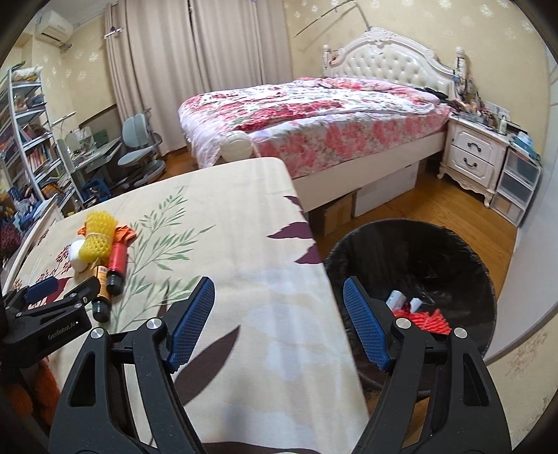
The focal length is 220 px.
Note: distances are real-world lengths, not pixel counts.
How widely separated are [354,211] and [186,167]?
6.122 feet

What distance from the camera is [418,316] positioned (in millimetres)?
231

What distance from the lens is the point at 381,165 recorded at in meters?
0.978

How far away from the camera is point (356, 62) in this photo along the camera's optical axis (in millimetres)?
1865

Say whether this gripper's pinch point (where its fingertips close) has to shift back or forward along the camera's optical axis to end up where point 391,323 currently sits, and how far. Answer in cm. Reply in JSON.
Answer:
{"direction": "back", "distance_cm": 5.4}

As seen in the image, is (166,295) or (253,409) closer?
(253,409)

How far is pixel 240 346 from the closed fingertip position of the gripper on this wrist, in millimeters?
64

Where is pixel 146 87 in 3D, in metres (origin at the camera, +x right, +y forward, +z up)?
(-1.641, 1.866, 1.694)

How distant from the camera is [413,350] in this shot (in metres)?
0.056

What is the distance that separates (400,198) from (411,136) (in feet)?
1.446

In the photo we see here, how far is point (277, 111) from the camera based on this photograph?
2.232 ft

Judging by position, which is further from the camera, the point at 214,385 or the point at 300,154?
the point at 300,154

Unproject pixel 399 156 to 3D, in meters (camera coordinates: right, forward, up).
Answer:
(0.663, 1.024, 0.385)

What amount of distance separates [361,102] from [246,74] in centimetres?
231.5

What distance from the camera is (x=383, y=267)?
1.088 ft

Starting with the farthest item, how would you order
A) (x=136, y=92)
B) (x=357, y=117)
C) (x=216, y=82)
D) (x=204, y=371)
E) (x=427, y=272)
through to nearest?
(x=216, y=82) → (x=136, y=92) → (x=357, y=117) → (x=427, y=272) → (x=204, y=371)

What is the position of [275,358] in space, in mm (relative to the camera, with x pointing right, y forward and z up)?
(-3, 134, -96)

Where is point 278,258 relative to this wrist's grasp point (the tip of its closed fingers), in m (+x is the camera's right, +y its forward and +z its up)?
(-0.002, 0.078, 0.005)

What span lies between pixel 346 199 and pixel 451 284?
0.800 metres

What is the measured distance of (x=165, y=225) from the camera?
26.9 cm

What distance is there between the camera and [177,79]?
6.615 feet

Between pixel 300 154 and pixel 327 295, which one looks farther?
pixel 300 154

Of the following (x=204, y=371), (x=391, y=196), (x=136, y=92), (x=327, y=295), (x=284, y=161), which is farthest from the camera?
(x=136, y=92)

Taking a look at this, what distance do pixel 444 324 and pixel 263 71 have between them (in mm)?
3286

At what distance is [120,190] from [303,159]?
2.377 metres

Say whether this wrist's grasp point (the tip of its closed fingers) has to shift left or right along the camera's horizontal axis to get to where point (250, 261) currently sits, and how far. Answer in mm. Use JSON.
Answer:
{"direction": "left", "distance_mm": 29}

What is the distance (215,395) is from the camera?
0.366 ft
